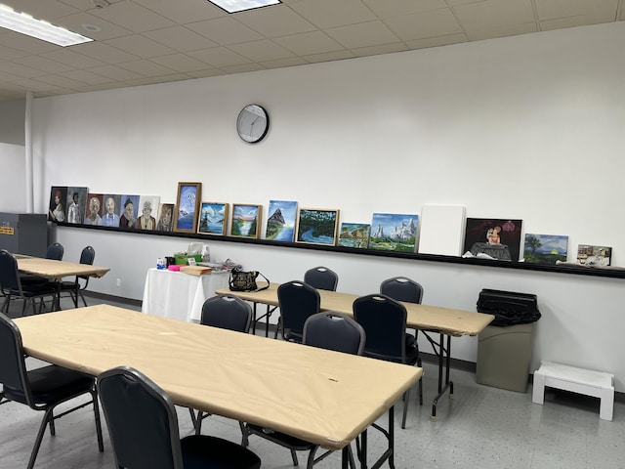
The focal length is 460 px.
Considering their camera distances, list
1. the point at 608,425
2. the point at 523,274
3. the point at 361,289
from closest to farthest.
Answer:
the point at 608,425 < the point at 523,274 < the point at 361,289

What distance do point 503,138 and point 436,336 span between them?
2.14 meters

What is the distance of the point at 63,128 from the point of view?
7.98 meters

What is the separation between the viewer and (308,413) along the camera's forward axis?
1691mm

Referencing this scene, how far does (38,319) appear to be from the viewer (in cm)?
297

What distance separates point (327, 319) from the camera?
2.76 meters

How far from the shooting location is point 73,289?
584cm

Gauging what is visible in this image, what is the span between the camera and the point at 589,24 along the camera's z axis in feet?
13.5

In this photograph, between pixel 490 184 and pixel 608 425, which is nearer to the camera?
pixel 608 425

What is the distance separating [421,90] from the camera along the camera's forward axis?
4906mm

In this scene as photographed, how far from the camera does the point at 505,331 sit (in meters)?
4.14

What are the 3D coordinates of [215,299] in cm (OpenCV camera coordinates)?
(-67, 45, 321)

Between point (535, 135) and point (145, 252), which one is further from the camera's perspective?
point (145, 252)

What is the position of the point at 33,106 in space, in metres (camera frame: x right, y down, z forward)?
(-4.97, -2.29, 8.27)

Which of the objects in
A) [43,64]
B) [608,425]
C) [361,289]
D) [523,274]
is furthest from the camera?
[43,64]

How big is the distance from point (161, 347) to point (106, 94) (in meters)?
6.26

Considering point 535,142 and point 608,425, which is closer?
point 608,425

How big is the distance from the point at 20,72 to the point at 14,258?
3.18 m

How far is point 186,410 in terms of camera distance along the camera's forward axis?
11.2 ft

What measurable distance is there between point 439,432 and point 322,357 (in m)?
1.42

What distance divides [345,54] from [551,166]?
247 cm

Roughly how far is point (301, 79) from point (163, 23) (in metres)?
1.73

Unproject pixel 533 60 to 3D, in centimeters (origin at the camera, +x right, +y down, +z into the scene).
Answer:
(209, -164, 437)
